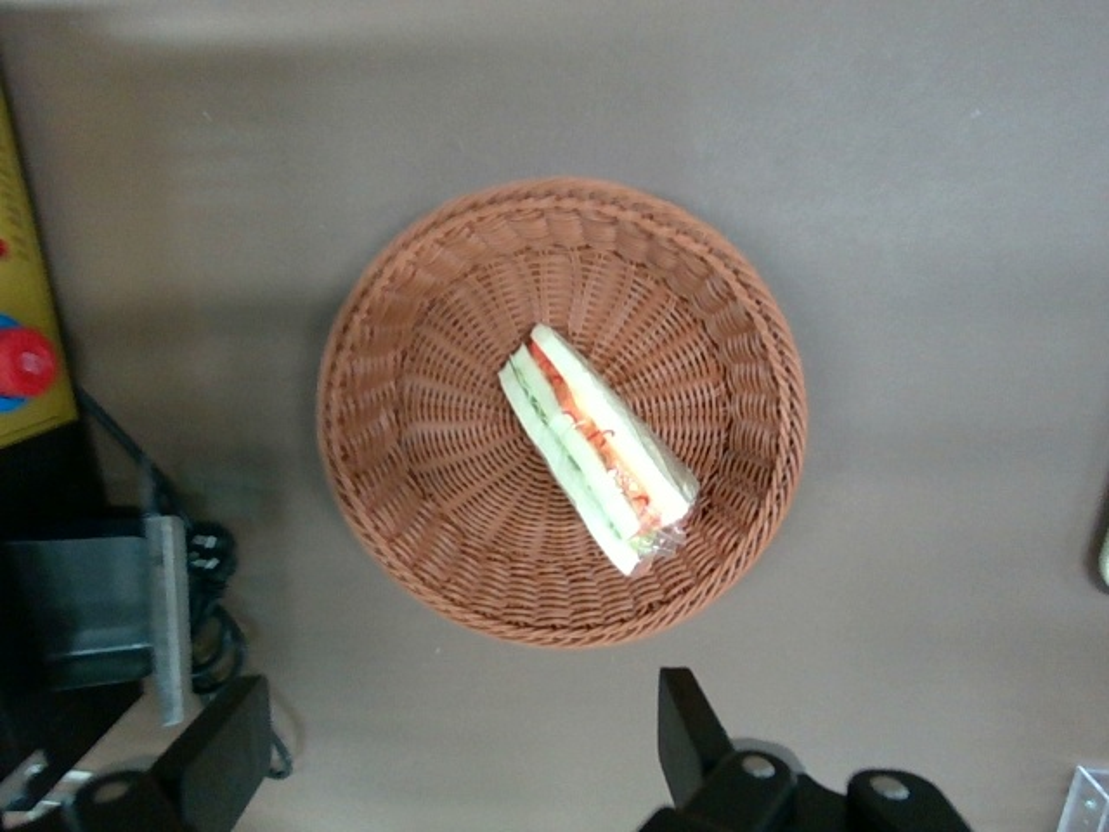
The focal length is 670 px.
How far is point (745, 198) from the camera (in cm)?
41.2
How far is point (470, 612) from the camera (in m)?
0.45
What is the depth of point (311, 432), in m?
0.47
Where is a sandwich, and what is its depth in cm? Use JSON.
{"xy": [600, 456], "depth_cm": 36.3}
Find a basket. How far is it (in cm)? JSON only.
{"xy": [373, 505], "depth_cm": 43.6}
